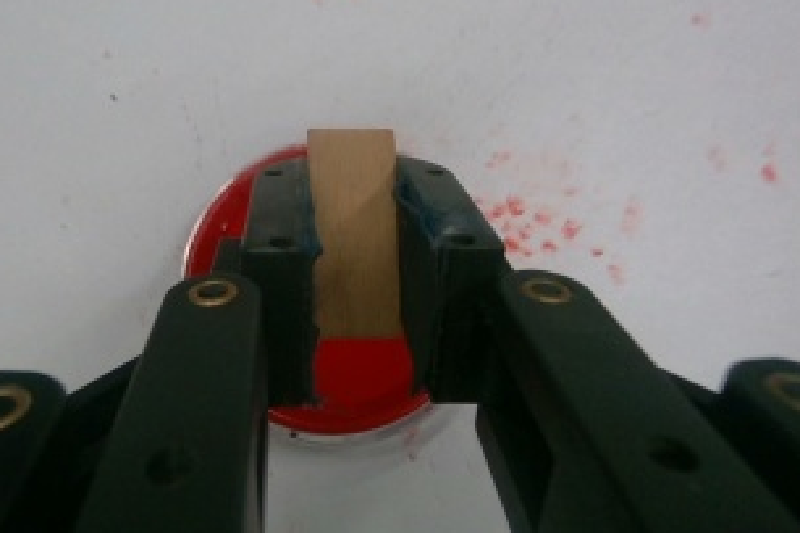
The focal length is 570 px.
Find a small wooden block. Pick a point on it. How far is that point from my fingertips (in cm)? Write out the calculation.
Where the fingertips would meet: pixel (345, 219), depth: about 10.8 cm
Small wooden block: pixel (352, 156), depth: about 10.6 cm
Forward = object depth - fingertip depth = 10.6 - 10.8 = -0.2 cm
Right of the fingertips: about 0.1 cm
Down from the fingertips: about -1.2 cm
Total distance = sqrt(forward^2 + right^2 + down^2) = sqrt((-0.2)^2 + 0.1^2 + (-1.2)^2) = 1.2 cm
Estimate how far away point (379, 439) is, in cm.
14.5
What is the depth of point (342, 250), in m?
0.103
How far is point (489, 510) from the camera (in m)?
0.139
